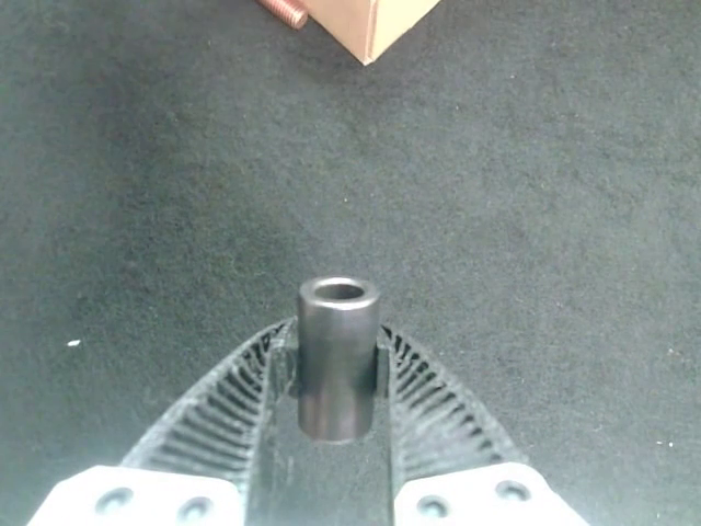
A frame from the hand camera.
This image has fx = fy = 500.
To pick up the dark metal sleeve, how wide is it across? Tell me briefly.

roughly 1.8 centimeters

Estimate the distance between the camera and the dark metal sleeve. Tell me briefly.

Estimated at 11.5 centimeters.

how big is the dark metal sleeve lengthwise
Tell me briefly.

Looks like 4.0 centimeters.

